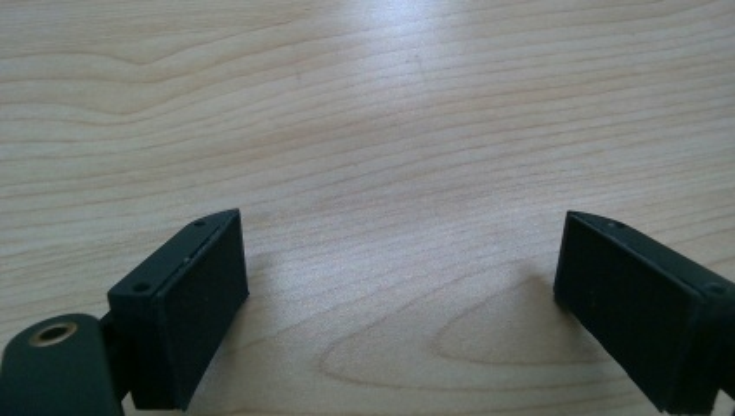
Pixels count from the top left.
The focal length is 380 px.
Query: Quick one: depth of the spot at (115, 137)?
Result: 4.9 in
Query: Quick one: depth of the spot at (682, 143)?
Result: 4.9 in
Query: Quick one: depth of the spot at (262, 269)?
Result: 4.1 in
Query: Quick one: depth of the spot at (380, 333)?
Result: 3.8 in
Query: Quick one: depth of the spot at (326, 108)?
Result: 5.2 in
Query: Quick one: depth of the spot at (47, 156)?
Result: 4.8 in
